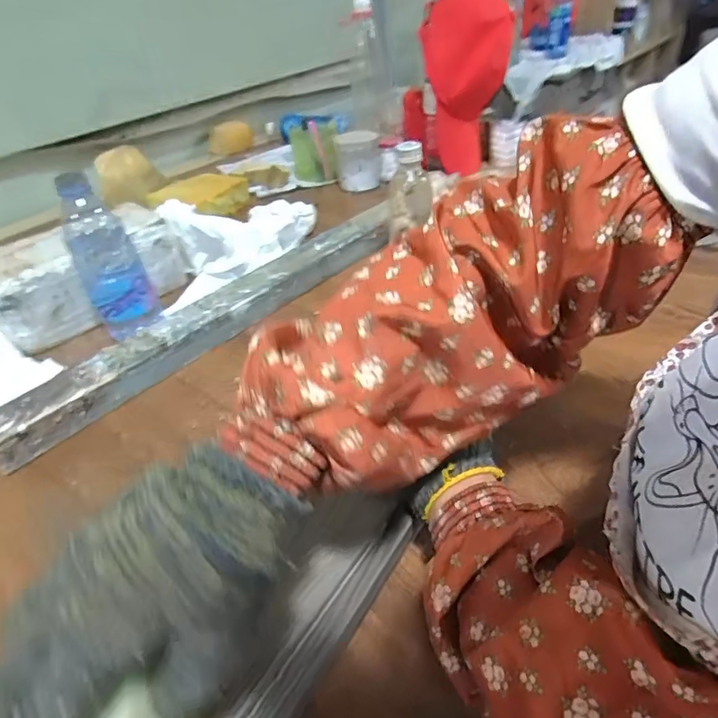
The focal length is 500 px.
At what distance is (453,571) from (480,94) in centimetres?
87.4

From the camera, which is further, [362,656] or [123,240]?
[123,240]

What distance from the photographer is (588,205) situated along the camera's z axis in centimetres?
23.1

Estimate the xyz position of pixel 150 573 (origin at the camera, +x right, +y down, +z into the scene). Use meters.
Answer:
(-0.078, 0.080, 0.188)

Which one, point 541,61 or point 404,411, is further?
point 541,61

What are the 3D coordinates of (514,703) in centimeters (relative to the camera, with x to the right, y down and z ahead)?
(7.0, 15.6, 22.2)

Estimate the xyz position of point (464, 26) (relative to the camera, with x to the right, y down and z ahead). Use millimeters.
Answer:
(171, -538, 832)

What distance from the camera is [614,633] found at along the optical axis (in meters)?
0.22

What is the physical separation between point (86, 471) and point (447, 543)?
1.181 ft

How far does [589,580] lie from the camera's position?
0.763 ft

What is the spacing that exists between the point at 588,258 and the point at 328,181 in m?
0.90

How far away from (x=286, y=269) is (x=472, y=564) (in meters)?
0.50

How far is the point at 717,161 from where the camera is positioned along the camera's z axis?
21.0 cm

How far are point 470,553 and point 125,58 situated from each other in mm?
1410

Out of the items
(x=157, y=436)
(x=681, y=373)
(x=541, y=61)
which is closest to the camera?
(x=681, y=373)

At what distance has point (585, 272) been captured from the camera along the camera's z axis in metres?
0.24

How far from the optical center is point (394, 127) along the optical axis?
110.8 centimetres

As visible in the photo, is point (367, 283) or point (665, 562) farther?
point (367, 283)

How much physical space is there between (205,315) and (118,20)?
3.118 feet

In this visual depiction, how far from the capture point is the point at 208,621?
19.5cm

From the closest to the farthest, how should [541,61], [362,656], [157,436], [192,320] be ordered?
[362,656], [157,436], [192,320], [541,61]

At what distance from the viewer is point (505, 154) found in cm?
101.1

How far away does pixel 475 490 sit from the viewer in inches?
12.20
